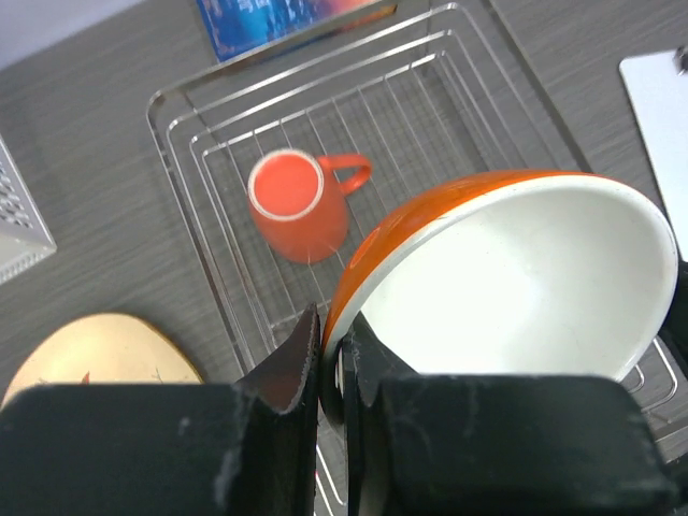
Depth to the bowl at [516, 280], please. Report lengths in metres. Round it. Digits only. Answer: 0.17
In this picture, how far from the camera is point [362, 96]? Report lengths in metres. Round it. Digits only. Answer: 0.46
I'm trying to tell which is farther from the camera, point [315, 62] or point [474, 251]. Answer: point [315, 62]
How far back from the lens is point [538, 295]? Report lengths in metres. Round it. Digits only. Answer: 0.17
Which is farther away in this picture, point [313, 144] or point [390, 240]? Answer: point [313, 144]
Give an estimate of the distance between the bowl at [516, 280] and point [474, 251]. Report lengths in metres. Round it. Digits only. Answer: 0.02
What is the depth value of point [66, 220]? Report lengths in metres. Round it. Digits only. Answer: 0.45
